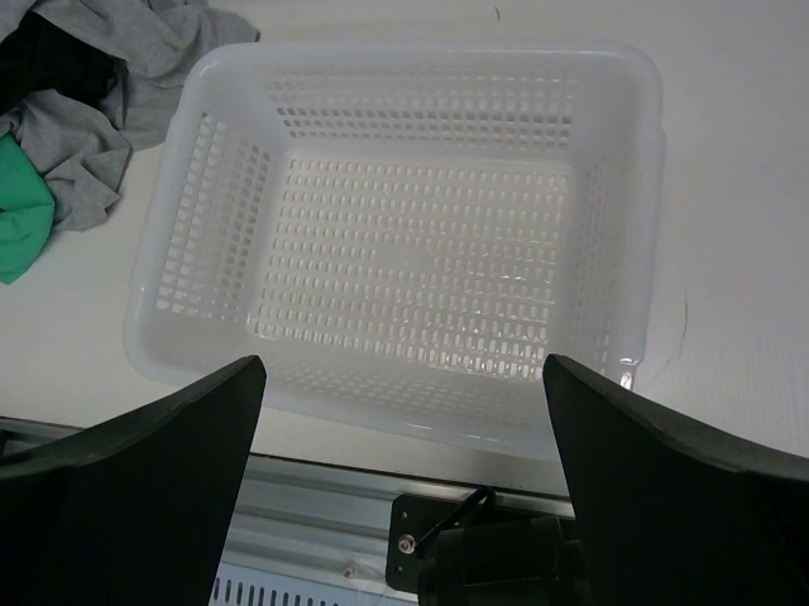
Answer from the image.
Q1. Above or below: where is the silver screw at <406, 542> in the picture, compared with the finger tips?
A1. below

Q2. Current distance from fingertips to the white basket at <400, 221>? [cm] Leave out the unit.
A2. 30.3

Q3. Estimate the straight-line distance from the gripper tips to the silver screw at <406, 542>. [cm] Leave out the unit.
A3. 28.1

